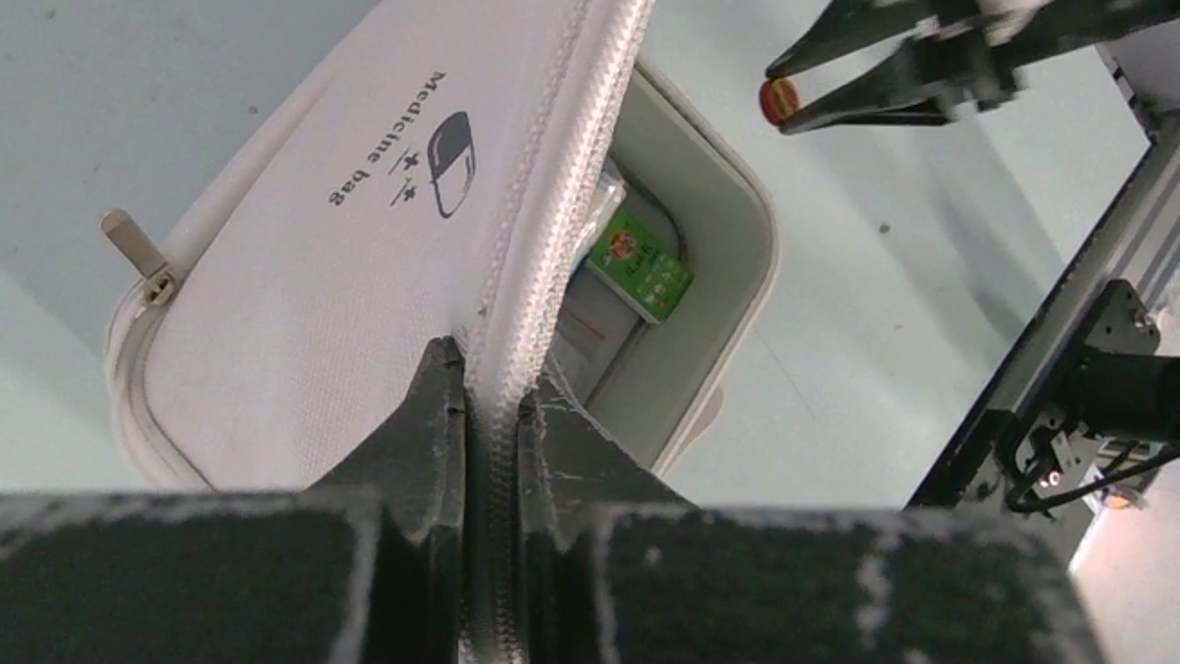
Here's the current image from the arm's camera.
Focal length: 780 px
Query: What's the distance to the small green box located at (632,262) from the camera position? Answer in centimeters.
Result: 42.1 centimeters, roughly.
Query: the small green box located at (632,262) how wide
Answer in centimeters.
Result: Probably around 3.7 centimeters.
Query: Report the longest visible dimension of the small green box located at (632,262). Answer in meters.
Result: Roughly 0.056 meters at its longest.
